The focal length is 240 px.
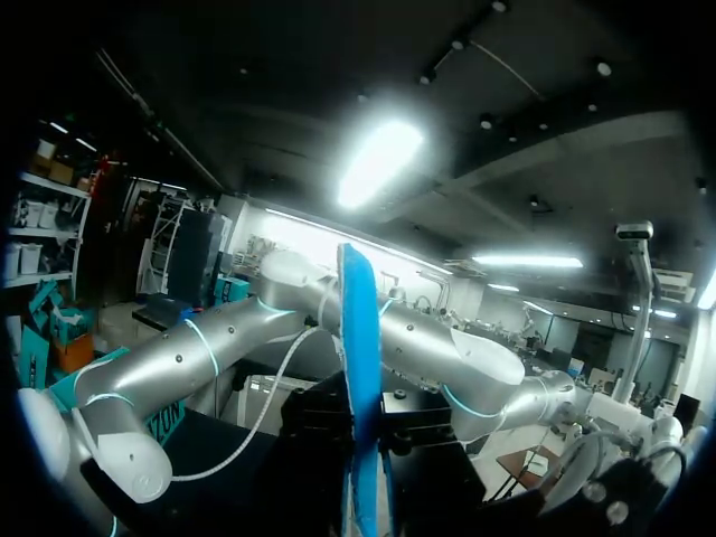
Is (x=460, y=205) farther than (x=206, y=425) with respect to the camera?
Yes

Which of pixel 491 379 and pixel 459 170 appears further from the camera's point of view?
pixel 459 170

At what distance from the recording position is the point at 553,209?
195.2 centimetres

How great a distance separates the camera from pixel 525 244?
2.972m

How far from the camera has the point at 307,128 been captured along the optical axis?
193.8 centimetres

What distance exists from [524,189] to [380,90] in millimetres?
1676

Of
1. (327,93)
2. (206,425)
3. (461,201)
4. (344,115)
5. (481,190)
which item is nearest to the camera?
(206,425)

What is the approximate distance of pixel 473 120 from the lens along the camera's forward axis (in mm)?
1330

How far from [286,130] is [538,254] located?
3.012 metres

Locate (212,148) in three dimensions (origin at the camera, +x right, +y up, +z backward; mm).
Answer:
(-2262, 1863, -2514)

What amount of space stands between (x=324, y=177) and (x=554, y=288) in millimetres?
4837

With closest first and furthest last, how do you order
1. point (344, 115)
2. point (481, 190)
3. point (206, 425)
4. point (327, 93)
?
point (206, 425) < point (327, 93) < point (344, 115) < point (481, 190)

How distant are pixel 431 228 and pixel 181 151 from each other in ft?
13.904

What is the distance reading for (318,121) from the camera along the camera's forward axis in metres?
1.798

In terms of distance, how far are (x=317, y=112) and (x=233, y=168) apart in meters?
2.282

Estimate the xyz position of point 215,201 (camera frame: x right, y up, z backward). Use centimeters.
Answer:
(-286.5, 139.7, -363.2)

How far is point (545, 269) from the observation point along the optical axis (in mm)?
3245

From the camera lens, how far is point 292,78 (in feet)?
4.238

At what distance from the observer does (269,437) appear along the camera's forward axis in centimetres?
58.6

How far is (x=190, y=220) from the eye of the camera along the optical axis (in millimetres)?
1289

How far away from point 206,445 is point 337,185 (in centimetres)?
318.3

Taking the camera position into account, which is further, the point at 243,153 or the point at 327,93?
the point at 243,153

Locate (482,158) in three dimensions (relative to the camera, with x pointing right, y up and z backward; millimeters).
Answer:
(934, 950, -1572)
